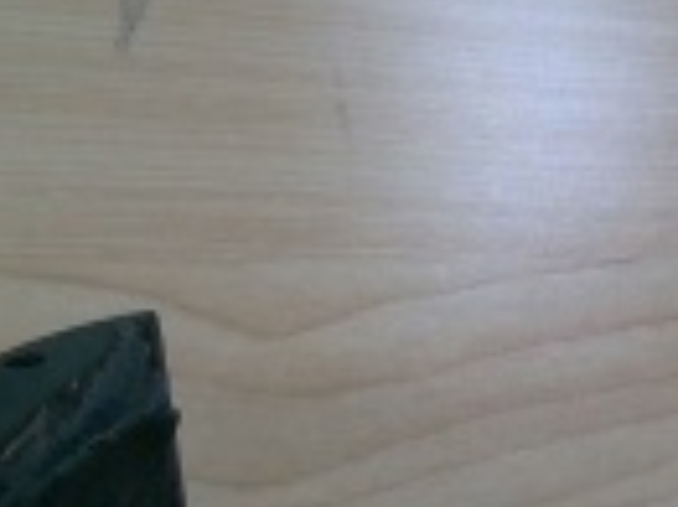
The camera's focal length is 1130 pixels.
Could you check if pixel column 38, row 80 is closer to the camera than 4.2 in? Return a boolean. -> false
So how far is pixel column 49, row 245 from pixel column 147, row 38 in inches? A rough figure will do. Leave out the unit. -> 2
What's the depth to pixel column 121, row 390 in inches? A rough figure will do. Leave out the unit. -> 3
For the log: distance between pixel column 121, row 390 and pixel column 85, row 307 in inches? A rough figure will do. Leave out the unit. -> 3
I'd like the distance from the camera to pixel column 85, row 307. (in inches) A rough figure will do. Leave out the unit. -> 6
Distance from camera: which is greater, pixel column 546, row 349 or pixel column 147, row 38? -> pixel column 147, row 38
